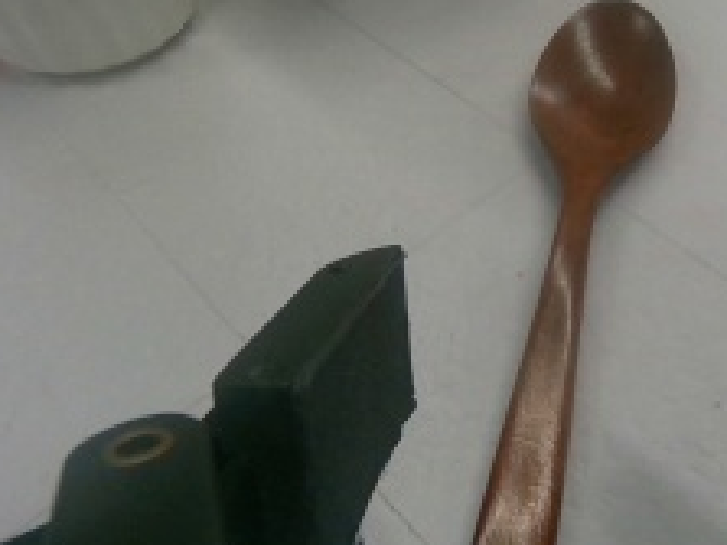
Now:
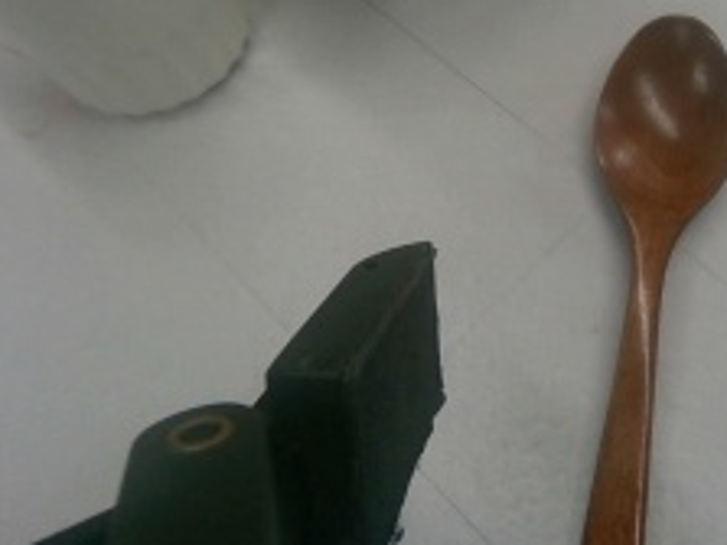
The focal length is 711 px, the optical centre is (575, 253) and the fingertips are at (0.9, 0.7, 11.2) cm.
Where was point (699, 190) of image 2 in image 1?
[633, 149]
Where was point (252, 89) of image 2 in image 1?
[188, 63]
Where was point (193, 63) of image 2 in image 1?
[127, 24]
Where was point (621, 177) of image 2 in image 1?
[553, 133]
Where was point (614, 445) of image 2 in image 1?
[531, 381]
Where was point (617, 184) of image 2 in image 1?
[550, 140]
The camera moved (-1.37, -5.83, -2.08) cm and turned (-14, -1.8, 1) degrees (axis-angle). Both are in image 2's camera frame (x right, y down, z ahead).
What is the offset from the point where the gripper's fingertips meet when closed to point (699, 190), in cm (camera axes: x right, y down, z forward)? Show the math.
Same point in image 1: (633, 149)
Lens distortion: small
Corrected for the turn = (633, 149) rotated by (14, 1.8, -1) degrees = (657, -41)
Parallax in y = -41 - 190 = -231 px
Pixels from centre = -41 - 253 = -294 px
Depth = (focal length · move down - pixels from centre · move ahead) / parallax = (711 · (-5.83) - (-294) · (-2.08)) / (-231) = (-4145.13 - 611.52) / (-231) = -4756.65 / (-231) = 20.6 cm
Right of the camera = (x - centre x) · depth / focal length = (699 - 575) · 20.6 / 711 = 3.6 cm
Down from the camera = (y - centre y) · depth / focal length = (190 - 253) · 20.6 / 711 = -1.8 cm
From the fingertips = (right, down, depth) - fingertips = (3.6, -1.8, 20.6) - (0.9, 0.7, 11.2) = (2.7, -2.5, 9.4) cm
Would the fingertips close on that exact spot? no
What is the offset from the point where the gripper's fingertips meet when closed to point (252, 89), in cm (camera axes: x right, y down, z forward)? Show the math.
Same point in image 1: (188, 63)
Lens distortion: small
Corrected for the turn = (188, 63) rotated by (14, 1.8, -1) degrees = (174, -127)
Parallax in y = -127 - 89 = -216 px
Pixels from centre = -127 - 253 = -380 px
Depth = (focal length · move down - pixels from centre · move ahead) / parallax = (711 · (-5.83) - (-380) · (-2.08)) / (-216) = (-4145.13 - 790.4) / (-216) = -4935.53 / (-216) = 22.8 cm
Right of the camera = (x - centre x) · depth / focal length = (252 - 575) · 22.8 / 711 = -10.4 cm
Down from the camera = (y - centre y) · depth / focal length = (89 - 253) · 22.8 / 711 = -5.3 cm
From the fingertips = (right, down, depth) - fingertips = (-10.4, -5.3, 22.8) - (0.9, 0.7, 11.2) = (-11.3, -6.0, 11.6) cm
Would the fingertips close on that exact spot? no
